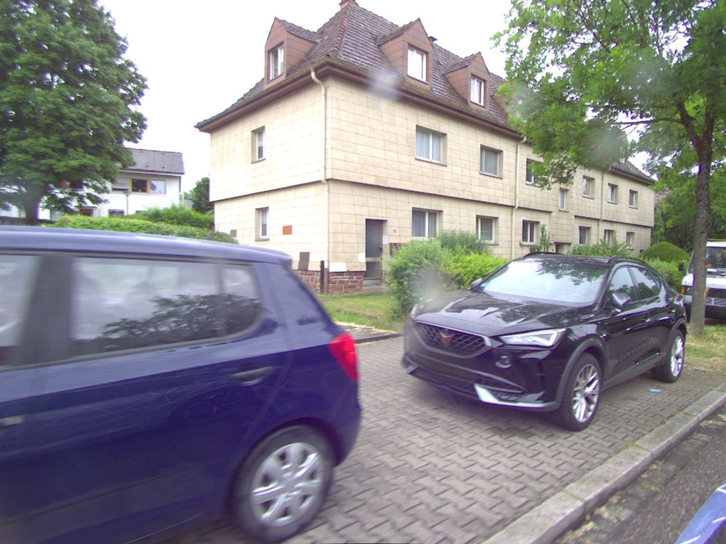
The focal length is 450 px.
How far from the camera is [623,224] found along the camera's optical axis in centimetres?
2778

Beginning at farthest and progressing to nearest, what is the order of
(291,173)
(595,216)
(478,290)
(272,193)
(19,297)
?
(595,216)
(272,193)
(291,173)
(478,290)
(19,297)

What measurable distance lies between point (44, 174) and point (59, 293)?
26338mm

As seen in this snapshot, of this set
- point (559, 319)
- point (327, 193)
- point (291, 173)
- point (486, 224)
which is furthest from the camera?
point (486, 224)

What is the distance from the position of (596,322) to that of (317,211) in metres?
10.1

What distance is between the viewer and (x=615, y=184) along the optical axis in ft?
92.1

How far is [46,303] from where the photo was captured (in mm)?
1592

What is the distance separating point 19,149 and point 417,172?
1902 centimetres

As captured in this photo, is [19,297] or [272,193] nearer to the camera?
[19,297]

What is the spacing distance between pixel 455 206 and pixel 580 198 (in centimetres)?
1043

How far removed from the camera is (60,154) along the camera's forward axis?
954 inches

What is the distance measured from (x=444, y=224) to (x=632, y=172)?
18038mm

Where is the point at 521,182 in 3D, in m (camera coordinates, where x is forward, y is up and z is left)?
(19.21, 3.72, -6.80)

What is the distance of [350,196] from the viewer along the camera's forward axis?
13195 mm

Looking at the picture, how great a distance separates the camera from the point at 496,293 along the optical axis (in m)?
4.94

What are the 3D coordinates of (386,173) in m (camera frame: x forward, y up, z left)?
(13.95, 2.95, -0.75)

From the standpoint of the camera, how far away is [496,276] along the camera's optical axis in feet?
18.4

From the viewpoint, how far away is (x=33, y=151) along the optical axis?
829 inches

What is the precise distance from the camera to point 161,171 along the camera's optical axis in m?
38.2

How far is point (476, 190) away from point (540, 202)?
16.5 ft

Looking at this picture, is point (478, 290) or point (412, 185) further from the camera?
point (412, 185)

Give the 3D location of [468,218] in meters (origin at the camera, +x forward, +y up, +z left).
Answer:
(17.03, 1.97, -4.01)

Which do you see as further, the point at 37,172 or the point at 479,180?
the point at 37,172
